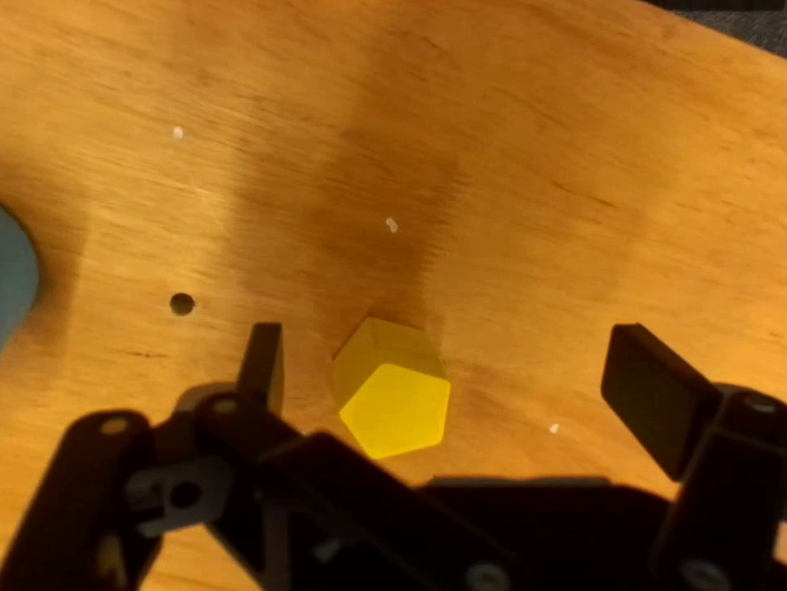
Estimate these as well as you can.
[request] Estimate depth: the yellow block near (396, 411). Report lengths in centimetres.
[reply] 20.2 cm
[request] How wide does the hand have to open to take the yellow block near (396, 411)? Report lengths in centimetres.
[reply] 4.0 cm
